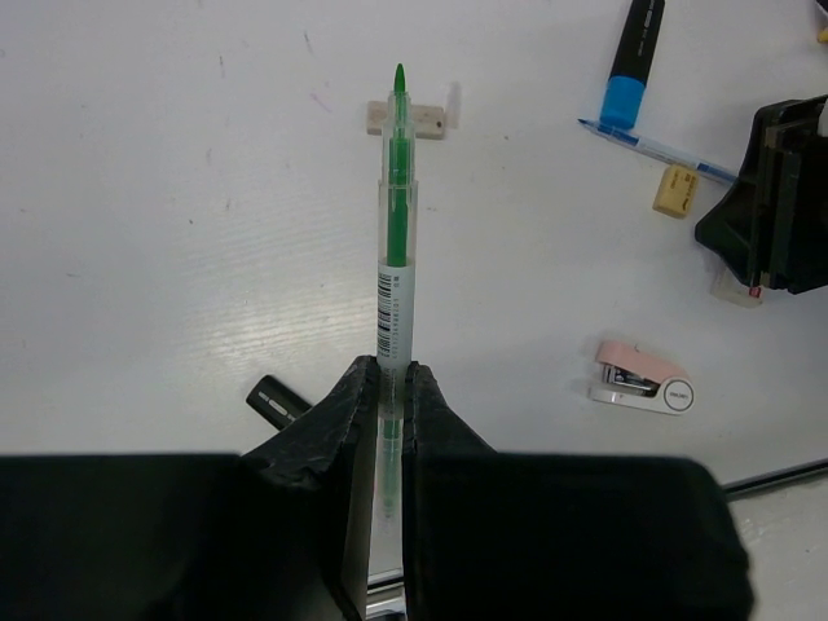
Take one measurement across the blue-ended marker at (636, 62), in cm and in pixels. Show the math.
True size ≈ 2.5 cm
Opposite edges: (616, 57), (650, 66)
Size in pixels = √((650 − 616)² + (66 − 57)²) = 35 px
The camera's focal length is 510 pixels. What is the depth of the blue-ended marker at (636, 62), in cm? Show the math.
Depth = focal length × true size / size in pixels = 510 × 2.5 / 35 = 36.4 cm
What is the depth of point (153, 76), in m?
0.359
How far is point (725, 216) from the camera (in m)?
0.324
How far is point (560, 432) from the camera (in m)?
0.357
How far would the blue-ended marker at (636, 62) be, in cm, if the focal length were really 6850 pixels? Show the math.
Depth = focal length × true size / size in pixels = 6850 × 2.5 / 35 = 489.3 cm
